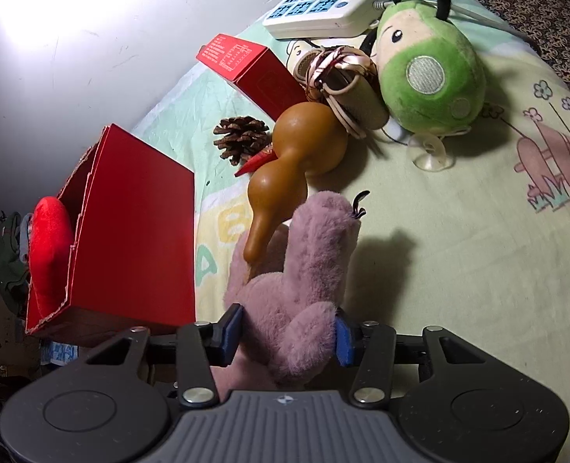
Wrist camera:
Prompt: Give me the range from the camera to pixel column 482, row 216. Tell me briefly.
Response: Depth: 14.9 cm.

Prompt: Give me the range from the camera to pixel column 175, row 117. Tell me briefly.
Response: Depth: 44.0 cm.

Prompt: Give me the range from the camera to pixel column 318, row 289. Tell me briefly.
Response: Depth: 12.0 cm.

